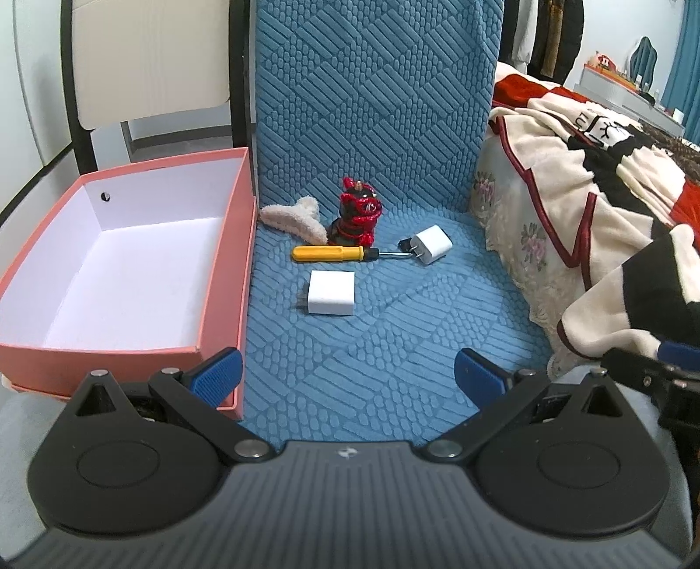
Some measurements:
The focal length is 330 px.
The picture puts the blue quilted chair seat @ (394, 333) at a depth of 36.7cm.
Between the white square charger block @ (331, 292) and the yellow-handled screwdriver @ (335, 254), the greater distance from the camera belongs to the yellow-handled screwdriver.
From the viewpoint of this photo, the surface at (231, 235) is 32.0cm away.
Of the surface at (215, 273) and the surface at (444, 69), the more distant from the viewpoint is the surface at (444, 69).
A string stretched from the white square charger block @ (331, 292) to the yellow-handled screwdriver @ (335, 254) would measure 8.4cm.
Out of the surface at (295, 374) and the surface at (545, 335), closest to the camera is the surface at (295, 374).
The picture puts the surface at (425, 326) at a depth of 37.9cm.
